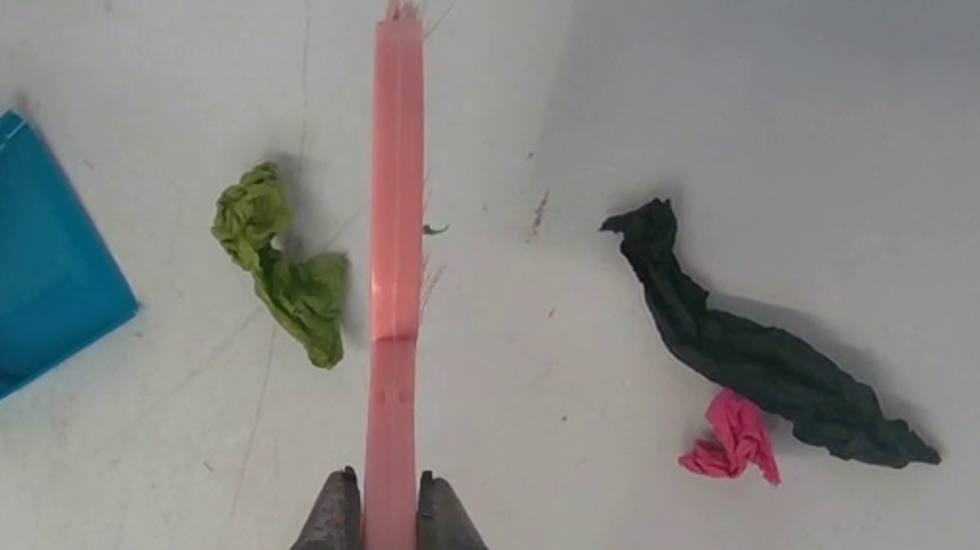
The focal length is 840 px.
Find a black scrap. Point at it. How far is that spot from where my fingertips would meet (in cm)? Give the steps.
Where the fingertips would meet: at (395, 490), depth: about 14.9 cm
Black scrap: at (754, 357), depth: about 31.1 cm
Ahead = object depth - fingertip depth = 31.1 - 14.9 = 16.2 cm
Right of the fingertips: about 13.2 cm
Down from the fingertips: about -3.1 cm
Straight-line distance = sqrt(ahead^2 + right^2 + down^2) = sqrt(16.2^2 + 13.2^2 + (-3.1)^2) = 21.1 cm
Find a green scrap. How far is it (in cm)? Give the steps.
Pixel: (297, 287)
Edge pixels: (231, 187), (340, 326)
Size in the image = sqrt((340 - 231)^2 + (326 - 187)^2) = 177 px
Physical size: about 7.7 cm
Depth = focal length * physical size / size in the image = 840 * 7.7 / 177 = 36.5 cm
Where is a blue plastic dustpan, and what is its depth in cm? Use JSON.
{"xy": [12, 289], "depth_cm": 44.5}
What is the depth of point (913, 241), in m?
0.30
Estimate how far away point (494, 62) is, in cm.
34.4
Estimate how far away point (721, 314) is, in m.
0.31
